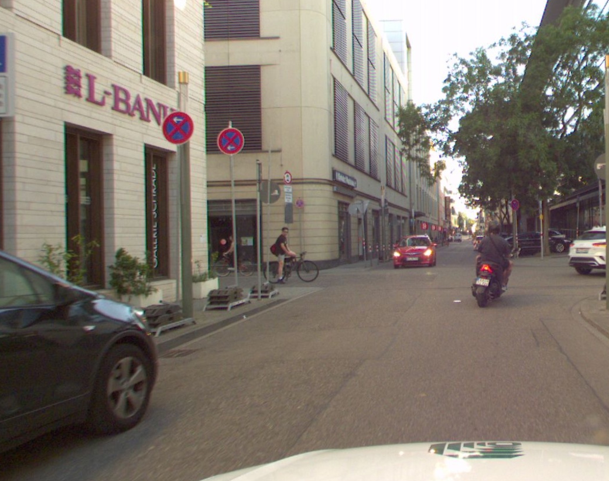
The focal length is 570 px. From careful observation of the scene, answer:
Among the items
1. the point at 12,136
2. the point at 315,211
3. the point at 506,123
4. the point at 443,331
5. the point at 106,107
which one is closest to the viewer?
the point at 443,331

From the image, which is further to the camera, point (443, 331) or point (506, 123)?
point (506, 123)

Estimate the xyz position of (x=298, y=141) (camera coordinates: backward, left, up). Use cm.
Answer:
(-2809, 3, 464)

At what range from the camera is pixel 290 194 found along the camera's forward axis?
26804 millimetres

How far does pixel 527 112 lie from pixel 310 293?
50.1 ft

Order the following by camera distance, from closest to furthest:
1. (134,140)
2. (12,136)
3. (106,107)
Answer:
(12,136) < (106,107) < (134,140)

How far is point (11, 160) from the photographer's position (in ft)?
34.4

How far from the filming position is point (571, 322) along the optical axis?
849cm

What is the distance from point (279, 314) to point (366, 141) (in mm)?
28435

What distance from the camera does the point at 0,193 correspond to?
1048cm

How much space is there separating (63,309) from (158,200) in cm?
1064

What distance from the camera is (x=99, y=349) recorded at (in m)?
4.94

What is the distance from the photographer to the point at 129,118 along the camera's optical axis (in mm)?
13271

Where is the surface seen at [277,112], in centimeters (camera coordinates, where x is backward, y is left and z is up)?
(-2841, 99, 603)

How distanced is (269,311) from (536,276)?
8.42 m

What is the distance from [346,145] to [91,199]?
21.0 metres

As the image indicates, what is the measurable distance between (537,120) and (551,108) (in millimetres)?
4511

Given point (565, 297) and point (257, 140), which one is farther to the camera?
point (257, 140)

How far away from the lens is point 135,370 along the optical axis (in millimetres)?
5286

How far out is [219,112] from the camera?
29163mm

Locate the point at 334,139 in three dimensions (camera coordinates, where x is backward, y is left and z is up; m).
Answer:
(-29.96, -1.75, 5.14)

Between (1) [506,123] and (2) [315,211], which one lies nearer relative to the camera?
(1) [506,123]

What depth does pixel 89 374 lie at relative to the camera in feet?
15.6
